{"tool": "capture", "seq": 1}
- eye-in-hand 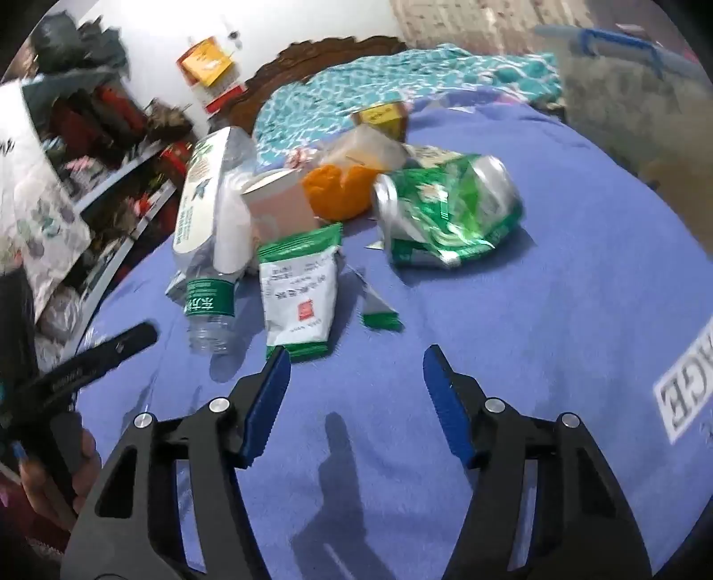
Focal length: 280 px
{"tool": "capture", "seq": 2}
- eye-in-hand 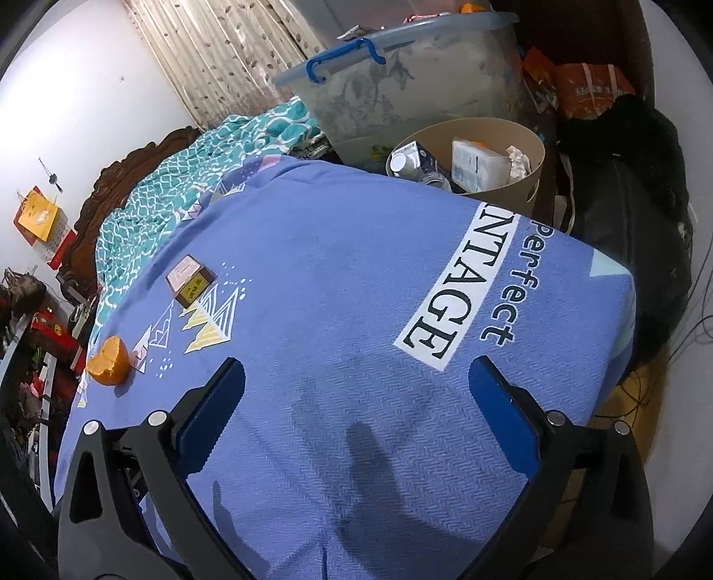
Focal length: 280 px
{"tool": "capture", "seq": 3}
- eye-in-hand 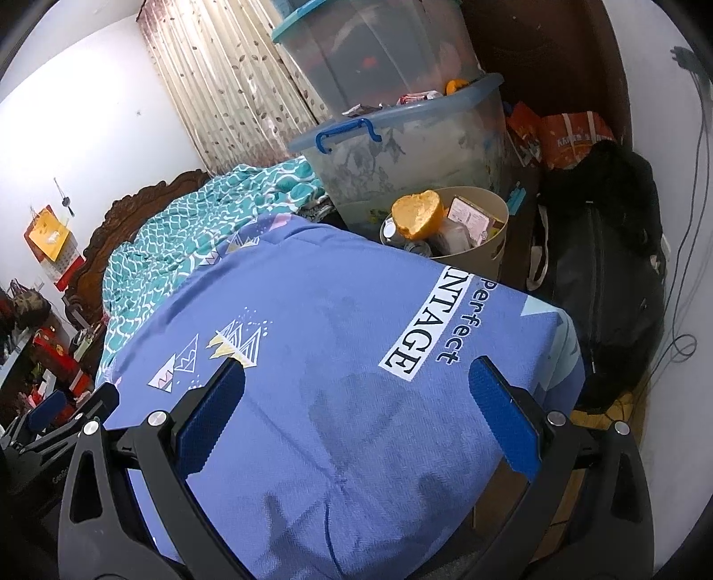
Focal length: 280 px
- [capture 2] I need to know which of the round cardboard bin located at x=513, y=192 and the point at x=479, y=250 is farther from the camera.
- the round cardboard bin located at x=513, y=192
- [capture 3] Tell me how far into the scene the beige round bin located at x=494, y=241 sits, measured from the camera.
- 13.5 inches
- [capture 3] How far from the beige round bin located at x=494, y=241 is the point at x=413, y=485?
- 12.5 inches
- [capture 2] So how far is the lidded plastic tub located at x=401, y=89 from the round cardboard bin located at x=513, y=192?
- 10.6 inches
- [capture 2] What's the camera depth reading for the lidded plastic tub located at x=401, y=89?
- 14.3 inches
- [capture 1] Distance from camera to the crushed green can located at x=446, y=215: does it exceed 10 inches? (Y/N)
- N
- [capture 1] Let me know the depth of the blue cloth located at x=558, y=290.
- 5.3 inches
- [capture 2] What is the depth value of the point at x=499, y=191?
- 9.5 inches
